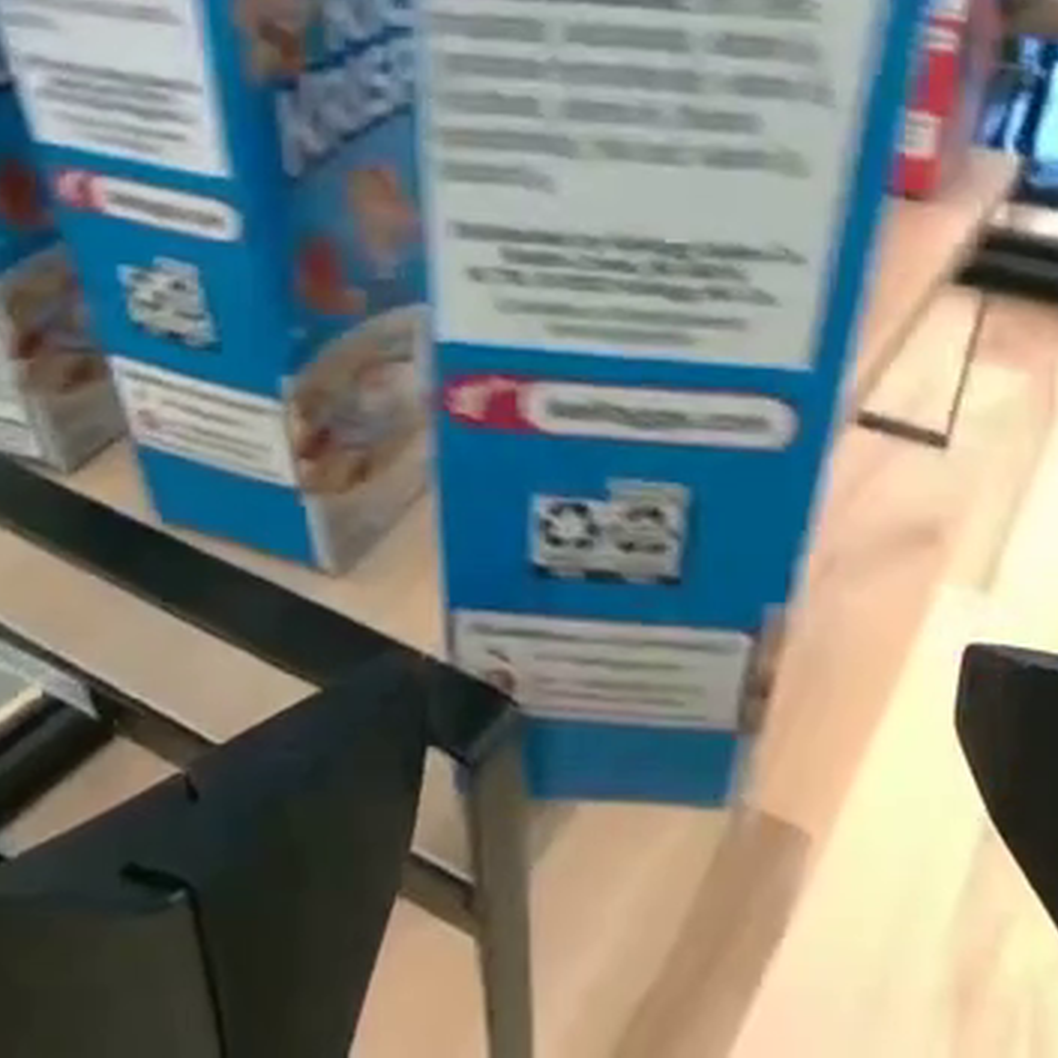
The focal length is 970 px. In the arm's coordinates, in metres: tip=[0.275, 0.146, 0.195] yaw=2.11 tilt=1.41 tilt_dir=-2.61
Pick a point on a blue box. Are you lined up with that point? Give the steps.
Blue box: pixel (639, 373)
Going straight down, the gripper lands at: (692, 698)
Offset right in the image ~ -0.008 m
Offset up in the image ~ 0.007 m
Image right, in the arm's axes = (cos(yaw), sin(yaw)) = (cos(2.11), sin(2.11)) = (-0.513, 0.858)
Image up, in the arm's axes = (-sin(yaw), cos(yaw)) = (-0.858, -0.513)
Move = offset right * image right + offset up * image up = -0.008 * (-0.513, 0.858) + 0.007 * (-0.858, -0.513) = (-0.002, -0.010) m
New position = tip + move = (0.275, 0.146) + (-0.002, -0.010) = (0.273, 0.136) m
Length of the move = sqrt((-0.002)**2 + (-0.010)**2) = 0.010 m
Lined up (within 0.02 m)? 0.010 < 0.02, so yes
